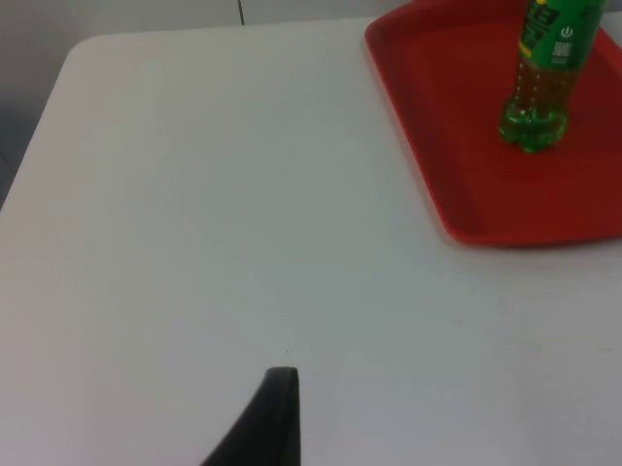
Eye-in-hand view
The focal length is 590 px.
Query: Say the depth of the tabletop at <193, 194>. In mm, please. Don't guess: give absent if it isn't shown.
Result: That's 553 millimeters.
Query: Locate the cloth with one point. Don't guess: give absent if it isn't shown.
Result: absent
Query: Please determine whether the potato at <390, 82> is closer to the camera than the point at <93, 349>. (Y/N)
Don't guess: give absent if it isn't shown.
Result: absent
